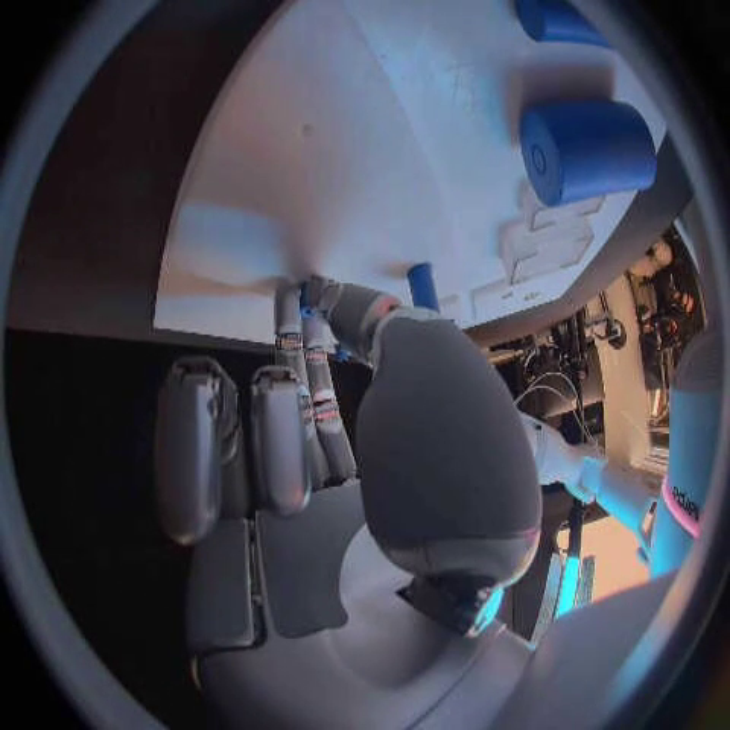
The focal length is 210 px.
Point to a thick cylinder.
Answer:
(586, 148)

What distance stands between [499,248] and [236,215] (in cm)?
17.3

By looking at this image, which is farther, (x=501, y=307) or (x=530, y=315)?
(x=530, y=315)

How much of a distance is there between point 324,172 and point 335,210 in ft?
0.063

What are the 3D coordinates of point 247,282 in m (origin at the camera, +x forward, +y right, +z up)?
(0.118, -0.074, 0.043)

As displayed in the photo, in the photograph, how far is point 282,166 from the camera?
60 mm

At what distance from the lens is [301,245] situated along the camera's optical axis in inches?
4.01

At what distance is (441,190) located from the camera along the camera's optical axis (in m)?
0.082

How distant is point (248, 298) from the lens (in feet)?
0.450

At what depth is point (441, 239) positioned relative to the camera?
0.381 ft

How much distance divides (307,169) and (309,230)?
0.030 m

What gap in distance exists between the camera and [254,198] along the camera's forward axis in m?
0.069

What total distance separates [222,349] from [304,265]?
203 mm

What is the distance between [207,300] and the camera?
0.122 meters

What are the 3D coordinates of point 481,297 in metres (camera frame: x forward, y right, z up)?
(0.204, 0.138, 0.061)

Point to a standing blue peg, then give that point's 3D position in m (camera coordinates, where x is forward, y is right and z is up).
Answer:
(423,285), at (0.120, 0.039, 0.039)

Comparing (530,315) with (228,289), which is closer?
(228,289)

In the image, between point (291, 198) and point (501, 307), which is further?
point (501, 307)

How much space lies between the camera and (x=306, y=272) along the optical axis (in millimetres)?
125
